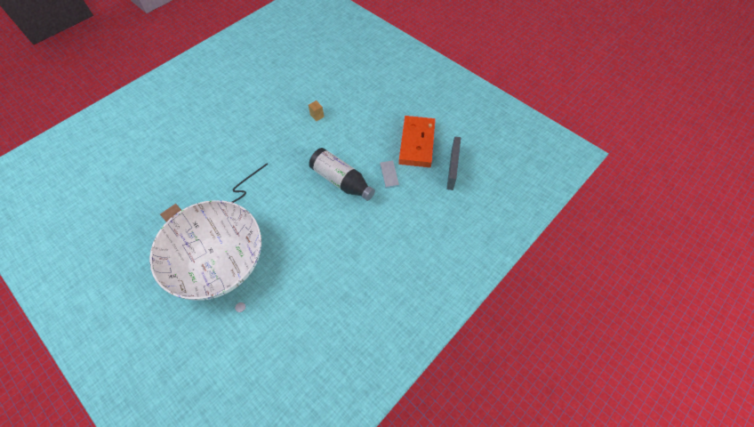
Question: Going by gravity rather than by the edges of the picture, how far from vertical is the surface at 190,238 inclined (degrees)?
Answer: 51 degrees.

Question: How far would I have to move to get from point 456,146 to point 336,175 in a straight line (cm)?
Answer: 29 centimetres.

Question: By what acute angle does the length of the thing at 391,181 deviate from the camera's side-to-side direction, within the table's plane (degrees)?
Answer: 80 degrees.

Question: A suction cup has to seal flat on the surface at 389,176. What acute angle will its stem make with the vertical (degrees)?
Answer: 0 degrees.

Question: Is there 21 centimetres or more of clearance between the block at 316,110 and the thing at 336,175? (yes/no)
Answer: No.

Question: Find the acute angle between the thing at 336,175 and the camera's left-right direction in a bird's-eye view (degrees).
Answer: 39 degrees.

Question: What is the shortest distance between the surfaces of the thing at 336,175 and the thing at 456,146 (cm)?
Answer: 16 centimetres.

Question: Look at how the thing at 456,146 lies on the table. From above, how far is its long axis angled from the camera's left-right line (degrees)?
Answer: 79 degrees.

